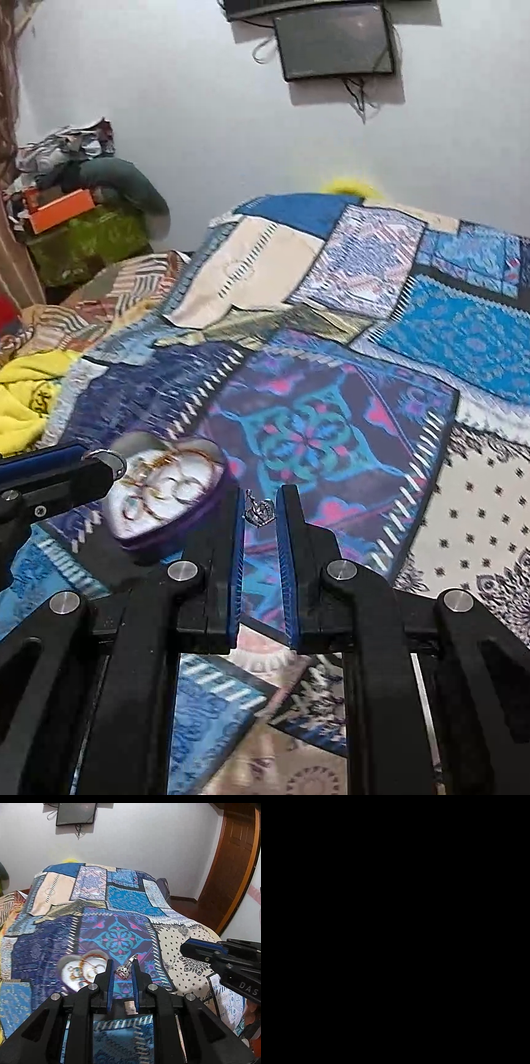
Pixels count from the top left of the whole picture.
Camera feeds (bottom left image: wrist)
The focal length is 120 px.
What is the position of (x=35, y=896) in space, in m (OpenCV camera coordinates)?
(-0.401, -0.158, 0.394)

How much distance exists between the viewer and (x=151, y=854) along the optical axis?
1.297 metres

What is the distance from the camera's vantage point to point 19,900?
1.924 ft

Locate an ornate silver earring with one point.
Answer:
(123, 970)

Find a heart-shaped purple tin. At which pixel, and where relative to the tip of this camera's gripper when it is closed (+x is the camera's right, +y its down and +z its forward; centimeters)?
[61,963], offset (-11.1, 2.0, 5.7)

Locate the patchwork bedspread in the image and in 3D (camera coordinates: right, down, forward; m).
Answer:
(114, 941), at (-0.036, 0.018, 0.281)

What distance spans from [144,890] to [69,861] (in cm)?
100.0

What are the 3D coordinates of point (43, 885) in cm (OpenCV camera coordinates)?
(-39.9, -22.4, 43.7)

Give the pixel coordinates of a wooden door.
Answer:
[231, 863]

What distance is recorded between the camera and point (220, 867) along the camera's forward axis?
135.1cm

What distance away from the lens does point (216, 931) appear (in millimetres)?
1092

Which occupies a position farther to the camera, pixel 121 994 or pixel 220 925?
pixel 220 925

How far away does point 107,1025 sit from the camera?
149mm

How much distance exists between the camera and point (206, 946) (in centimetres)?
11.6

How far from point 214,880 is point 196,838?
73.3cm

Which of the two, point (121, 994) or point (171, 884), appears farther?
point (171, 884)

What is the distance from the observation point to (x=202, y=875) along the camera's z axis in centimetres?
171.7

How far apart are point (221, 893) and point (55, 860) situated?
2.287 m

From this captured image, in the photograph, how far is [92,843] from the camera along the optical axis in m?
1.018

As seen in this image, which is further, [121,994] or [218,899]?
[218,899]

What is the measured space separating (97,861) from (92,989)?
4.761 ft
